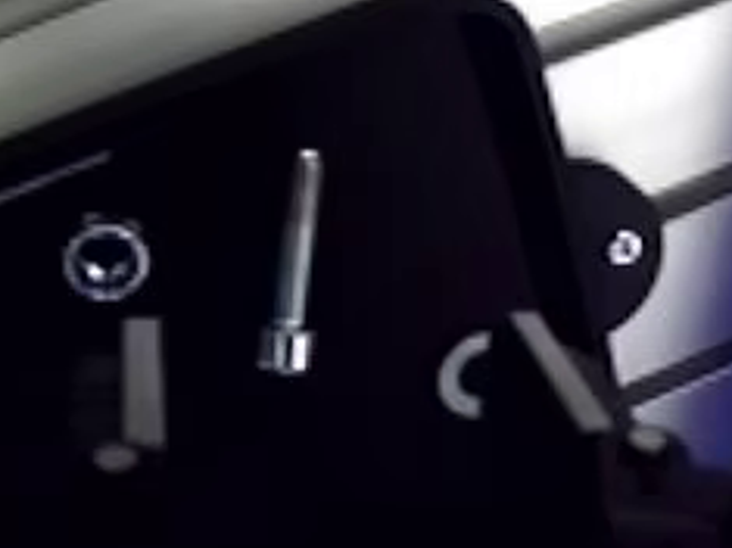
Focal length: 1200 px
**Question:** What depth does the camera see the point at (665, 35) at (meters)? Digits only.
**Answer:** 0.275

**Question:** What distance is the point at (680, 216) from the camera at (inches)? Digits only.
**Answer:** 11.7

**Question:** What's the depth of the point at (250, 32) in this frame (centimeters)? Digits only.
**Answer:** 25.4

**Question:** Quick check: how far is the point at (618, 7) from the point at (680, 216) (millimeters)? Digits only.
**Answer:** 56

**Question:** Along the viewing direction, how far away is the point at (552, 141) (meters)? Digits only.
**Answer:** 0.261

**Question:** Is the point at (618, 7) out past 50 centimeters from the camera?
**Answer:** no

